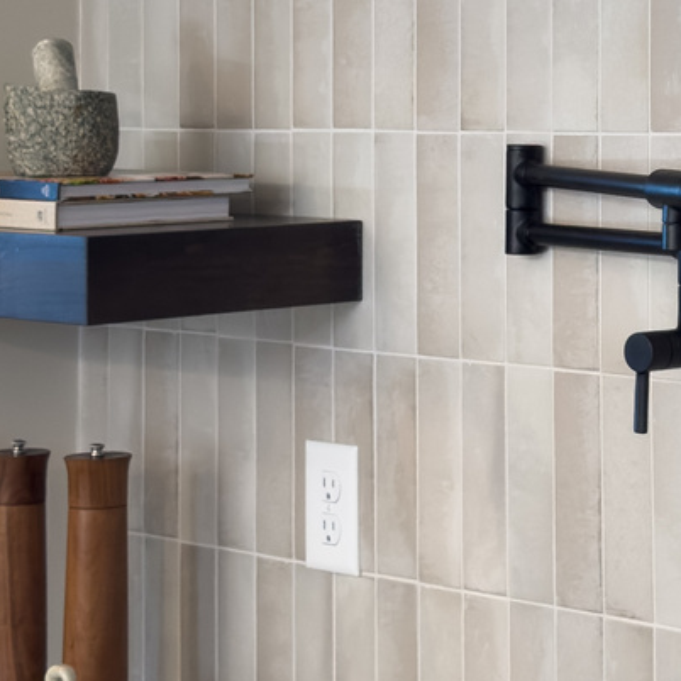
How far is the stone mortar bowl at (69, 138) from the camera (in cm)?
216.0
